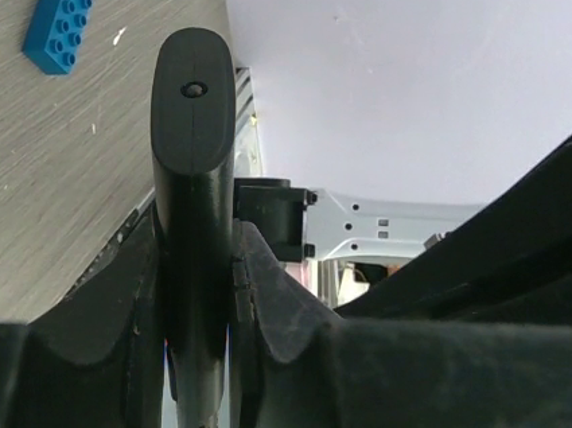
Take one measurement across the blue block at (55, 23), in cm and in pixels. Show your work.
True span ~ 3.6 cm
Edges: (32, 16), (83, 31)
Span in pixels = sqrt((83 - 32)**2 + (31 - 16)**2) = 53 px
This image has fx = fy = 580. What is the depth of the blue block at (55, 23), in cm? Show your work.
Distance = focal length * true span / span in pixels = 580 * 3.6 / 53 = 39.4 cm
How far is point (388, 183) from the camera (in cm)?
83.6
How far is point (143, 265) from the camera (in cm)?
10.5
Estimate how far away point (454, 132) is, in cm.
76.8
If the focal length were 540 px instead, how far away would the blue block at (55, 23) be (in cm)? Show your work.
Distance = focal length * true span / span in pixels = 540 * 3.6 / 53 = 36.7 cm
